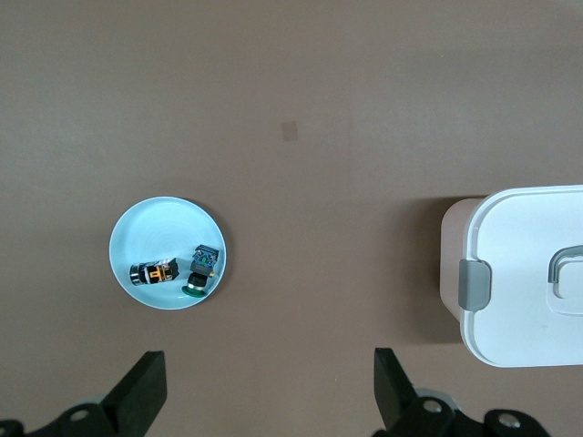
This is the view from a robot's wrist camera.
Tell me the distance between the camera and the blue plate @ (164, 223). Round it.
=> Somewhere near 57 centimeters.
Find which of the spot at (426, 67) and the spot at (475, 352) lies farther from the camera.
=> Farther: the spot at (426, 67)
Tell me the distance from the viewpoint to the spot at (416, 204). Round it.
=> 57 centimeters from the camera.
